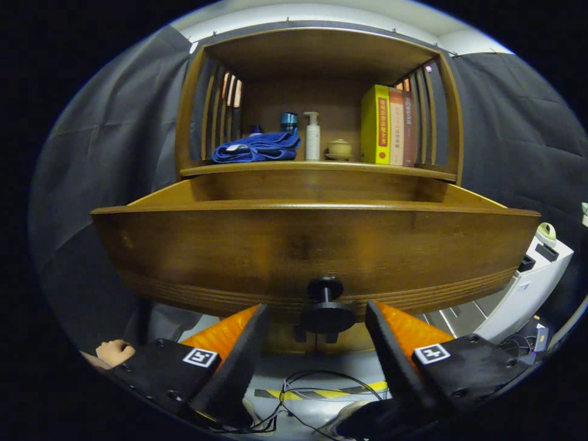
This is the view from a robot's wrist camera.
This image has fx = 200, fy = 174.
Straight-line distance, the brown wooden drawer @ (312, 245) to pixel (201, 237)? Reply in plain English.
They're about 8.6 cm apart.

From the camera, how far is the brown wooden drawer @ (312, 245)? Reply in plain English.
Its depth is about 13.9 cm.

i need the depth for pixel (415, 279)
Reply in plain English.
About 14.6 cm from the camera.

